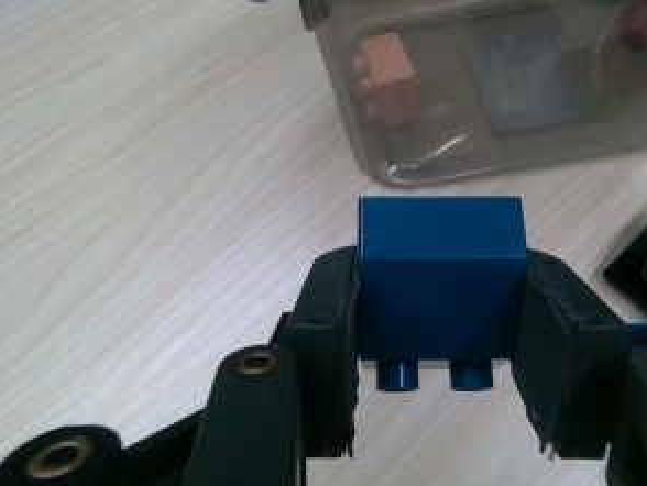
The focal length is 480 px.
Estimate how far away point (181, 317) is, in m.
0.22
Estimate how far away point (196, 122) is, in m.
0.27
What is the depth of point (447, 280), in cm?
9.5
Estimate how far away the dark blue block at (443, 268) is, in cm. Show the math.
Real size ≈ 3.4 cm
Opposite edges: (443, 199), (443, 359)
Size in the image = 359 − 199 = 160 px
Distance = focal length × real size / size in the image = 480 × 3.4 / 160 = 10.2 cm
